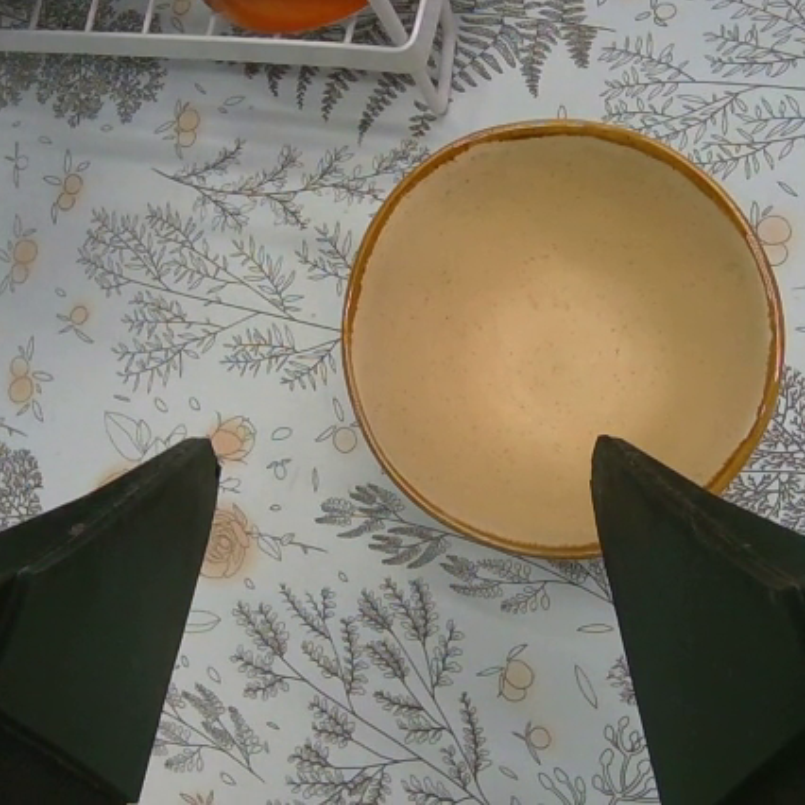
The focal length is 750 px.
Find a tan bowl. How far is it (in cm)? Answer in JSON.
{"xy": [497, 284], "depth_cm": 21.8}
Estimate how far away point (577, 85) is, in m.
0.260
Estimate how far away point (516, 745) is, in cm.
24.1
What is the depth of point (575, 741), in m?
0.236
